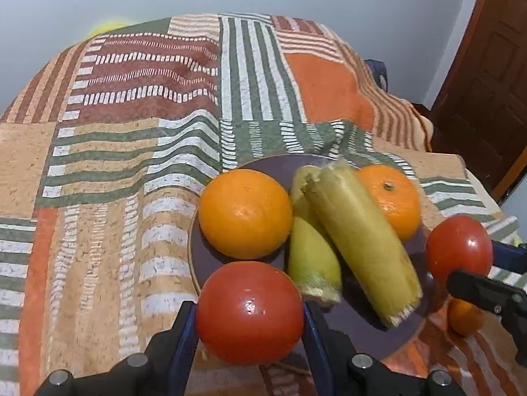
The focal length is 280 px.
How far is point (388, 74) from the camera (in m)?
1.40
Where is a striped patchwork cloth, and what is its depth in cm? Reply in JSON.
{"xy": [57, 261], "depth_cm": 18.2}
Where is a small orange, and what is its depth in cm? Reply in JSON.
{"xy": [391, 190], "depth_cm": 18.0}
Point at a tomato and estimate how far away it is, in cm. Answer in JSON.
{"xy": [249, 312], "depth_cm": 9.8}
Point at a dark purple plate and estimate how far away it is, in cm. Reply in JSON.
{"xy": [354, 317], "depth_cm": 17.6}
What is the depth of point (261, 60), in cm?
35.4
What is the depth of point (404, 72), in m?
1.41
